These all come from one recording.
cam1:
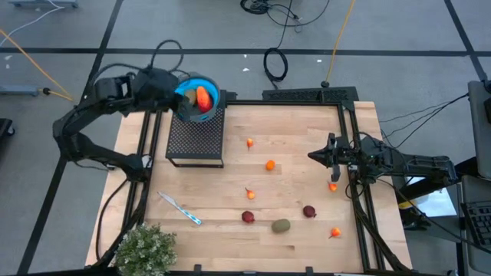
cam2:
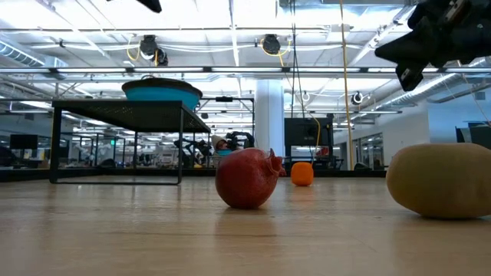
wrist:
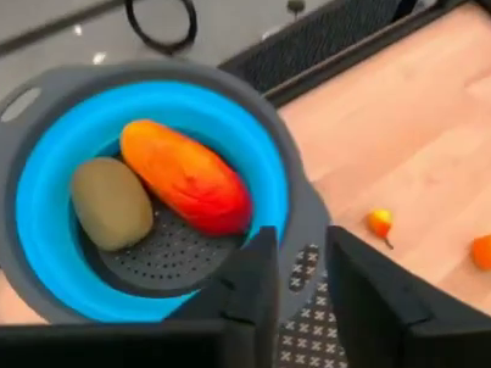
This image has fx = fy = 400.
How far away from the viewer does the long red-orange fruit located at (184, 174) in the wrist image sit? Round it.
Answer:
About 28 centimeters.
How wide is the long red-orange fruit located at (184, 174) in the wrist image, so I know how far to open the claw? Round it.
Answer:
About 5 centimeters.
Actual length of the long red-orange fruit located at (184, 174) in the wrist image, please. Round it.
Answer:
About 12 centimeters.
